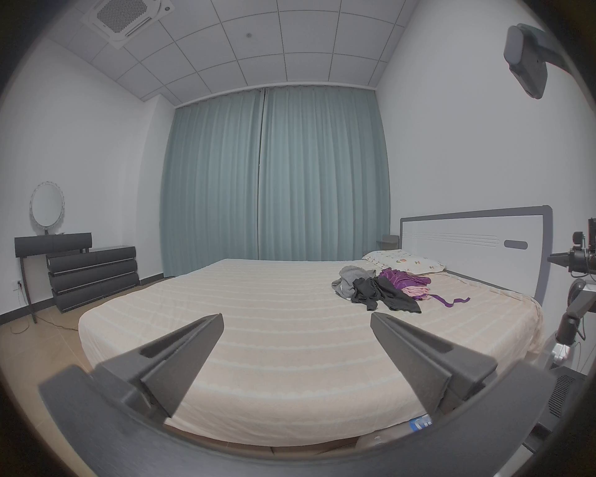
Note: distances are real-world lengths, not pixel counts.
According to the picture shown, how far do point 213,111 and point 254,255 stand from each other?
7.527 ft

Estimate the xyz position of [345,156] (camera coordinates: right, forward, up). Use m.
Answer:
(0.619, 1.880, 1.056)

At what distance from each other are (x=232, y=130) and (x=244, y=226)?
1.373m

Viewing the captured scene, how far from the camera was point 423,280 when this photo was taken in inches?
27.24

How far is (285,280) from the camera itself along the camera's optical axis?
1001 millimetres

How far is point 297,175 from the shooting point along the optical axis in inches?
75.24

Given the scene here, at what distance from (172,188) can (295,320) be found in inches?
101.93

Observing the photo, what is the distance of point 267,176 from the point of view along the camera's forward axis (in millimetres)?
1922

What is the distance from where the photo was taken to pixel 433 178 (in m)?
1.083

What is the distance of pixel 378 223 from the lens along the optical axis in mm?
1936

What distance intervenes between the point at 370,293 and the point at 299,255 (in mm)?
1337

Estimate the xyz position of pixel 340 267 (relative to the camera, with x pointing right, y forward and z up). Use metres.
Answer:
(0.366, 1.350, -0.249)

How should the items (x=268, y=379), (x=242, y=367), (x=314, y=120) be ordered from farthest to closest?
(x=314, y=120), (x=242, y=367), (x=268, y=379)

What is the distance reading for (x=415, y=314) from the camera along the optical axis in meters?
0.506

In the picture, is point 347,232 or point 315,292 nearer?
point 315,292

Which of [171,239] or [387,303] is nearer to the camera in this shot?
[387,303]

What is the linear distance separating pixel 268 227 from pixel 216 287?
1.213 meters

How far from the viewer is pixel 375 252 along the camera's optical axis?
60.73 inches

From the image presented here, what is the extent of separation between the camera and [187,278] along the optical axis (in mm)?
960

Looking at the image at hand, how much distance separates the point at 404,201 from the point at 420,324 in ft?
5.092

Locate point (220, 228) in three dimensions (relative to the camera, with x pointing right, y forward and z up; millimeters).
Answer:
(-1000, 1981, 128)

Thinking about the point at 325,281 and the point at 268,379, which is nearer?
the point at 268,379

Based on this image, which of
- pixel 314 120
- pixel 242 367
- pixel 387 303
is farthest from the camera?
pixel 314 120
